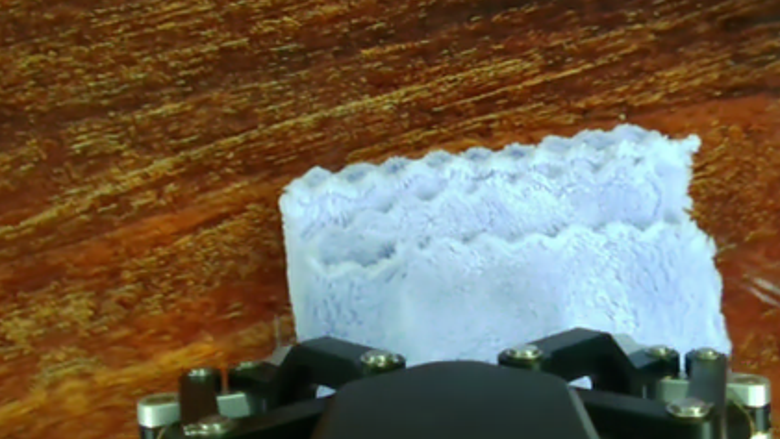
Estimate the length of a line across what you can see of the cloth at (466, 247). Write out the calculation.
True span ~ 14.4 cm
Edge pixels: (288, 255), (708, 237)
Span in pixels = sqrt((708 - 288)**2 + (255 - 237)**2) = 420 px
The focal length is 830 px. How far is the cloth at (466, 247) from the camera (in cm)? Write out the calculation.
Distance from the camera = focal length * true span / span in pixels = 830 * 14.4 / 420 = 28.5 cm
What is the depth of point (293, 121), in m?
0.30
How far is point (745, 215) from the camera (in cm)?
31.5
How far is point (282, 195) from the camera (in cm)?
28.2
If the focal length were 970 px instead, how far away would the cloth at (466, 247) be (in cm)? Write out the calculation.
Distance from the camera = focal length * true span / span in pixels = 970 * 14.4 / 420 = 33.3 cm
